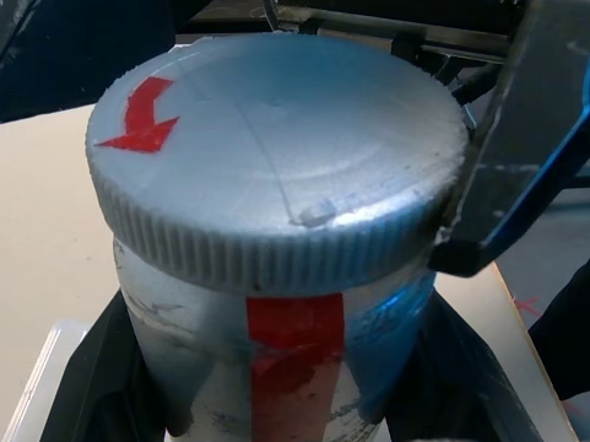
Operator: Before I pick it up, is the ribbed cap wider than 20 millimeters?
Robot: Yes
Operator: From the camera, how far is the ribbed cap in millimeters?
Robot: 66 millimeters
